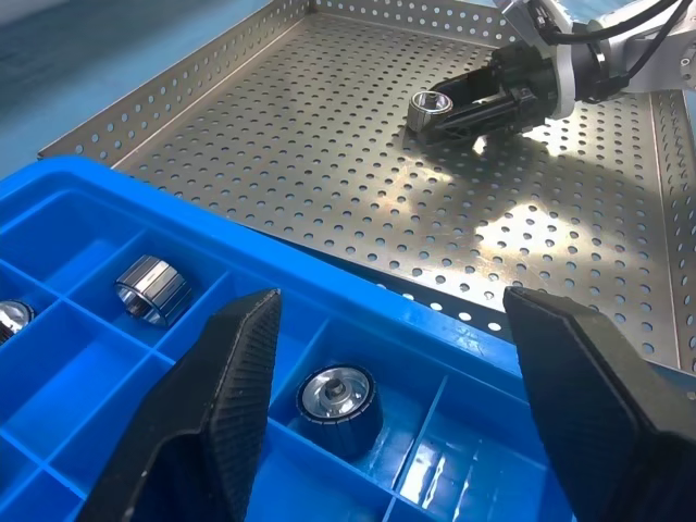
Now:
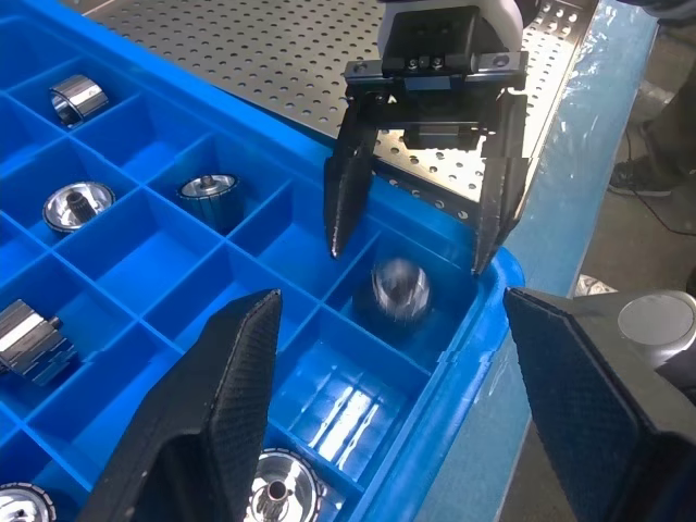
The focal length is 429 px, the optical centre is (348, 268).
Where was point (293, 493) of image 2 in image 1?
out of view
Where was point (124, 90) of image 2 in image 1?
[206, 271]
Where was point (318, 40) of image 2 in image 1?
[382, 153]
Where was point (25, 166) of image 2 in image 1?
[104, 408]
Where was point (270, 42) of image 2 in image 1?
[331, 162]
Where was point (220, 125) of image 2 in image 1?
[344, 313]
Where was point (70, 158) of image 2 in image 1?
[154, 377]
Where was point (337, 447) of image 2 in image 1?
out of view
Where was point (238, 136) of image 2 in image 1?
[372, 327]
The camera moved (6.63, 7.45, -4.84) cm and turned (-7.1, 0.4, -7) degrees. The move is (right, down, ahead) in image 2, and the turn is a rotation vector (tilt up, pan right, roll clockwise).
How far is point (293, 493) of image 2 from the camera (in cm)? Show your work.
In image 1: out of view, so can't triangulate
Depth by eye ≈ 16.3 cm
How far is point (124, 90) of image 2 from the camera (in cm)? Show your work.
In image 1: (206, 271)
Lens distortion: small
Without the rotation = (206, 271) rotated by (7.1, -0.4, 7) degrees = (205, 200)
Disparity in y = 200 − 90 = 110 px
Pixels from centre = 200 − 268 = -68 px
Depth = (focal length × move down − pixels from centre × move ahead) ÷ disparity = (429 × 7.45 − (-68) × (-4.84)) ÷ 110 = (3196.05 − 329.12) ÷ 110 = 2866.93 ÷ 110 = 26.1 cm
